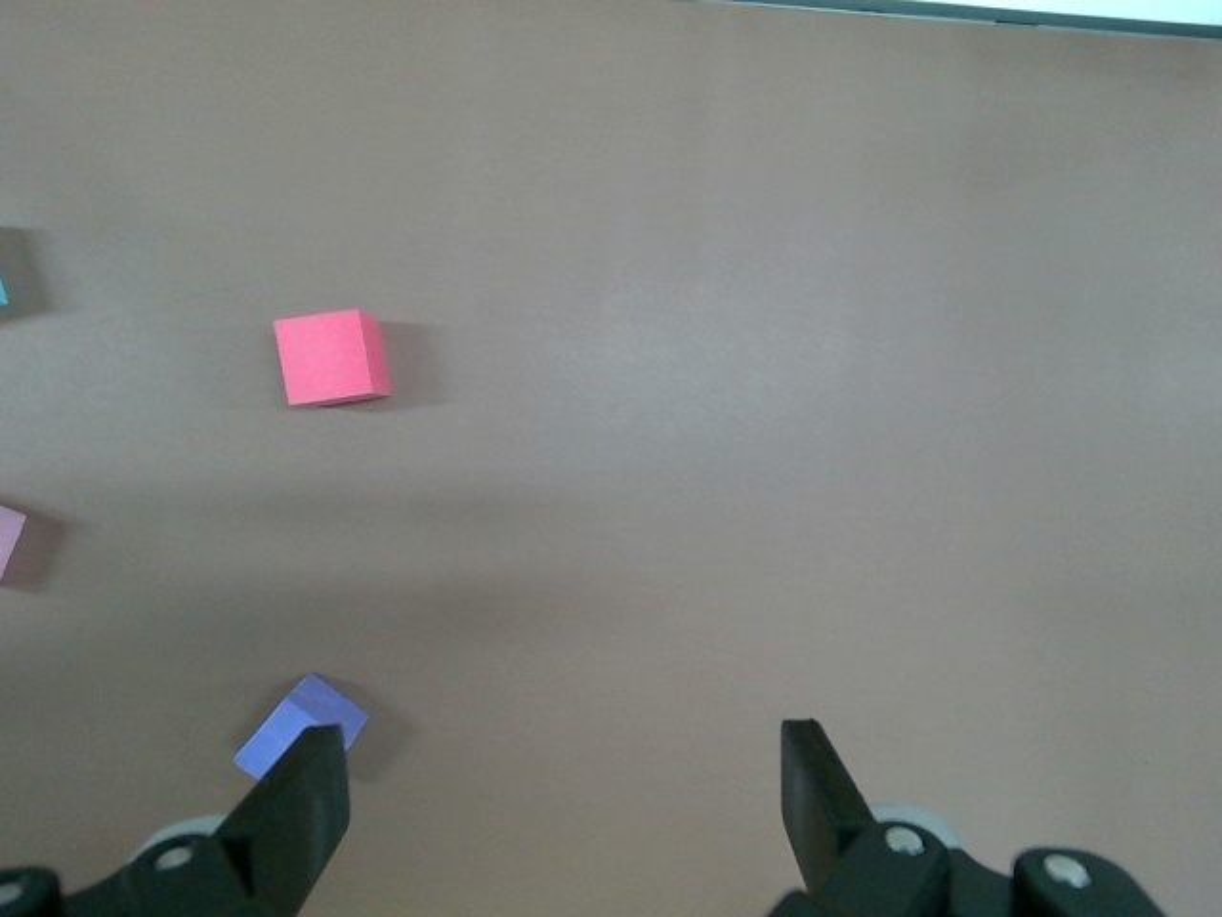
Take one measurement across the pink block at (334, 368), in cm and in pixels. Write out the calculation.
Actual size ≈ 6.1 cm
Endpoints: (326, 314), (339, 401)
Size in pixels = √((339 − 326)² + (401 − 314)²) = 88 px
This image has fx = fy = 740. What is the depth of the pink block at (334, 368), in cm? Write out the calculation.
Depth = focal length × actual size ÷ size in pixels = 740 × 6.1 ÷ 88 = 51.3 cm
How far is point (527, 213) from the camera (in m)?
0.572
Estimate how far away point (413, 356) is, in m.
0.574
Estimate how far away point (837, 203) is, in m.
0.586
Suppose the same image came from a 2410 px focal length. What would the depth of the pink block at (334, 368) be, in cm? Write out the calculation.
Depth = focal length × actual size ÷ size in pixels = 2410 × 6.1 ÷ 88 = 167.1 cm
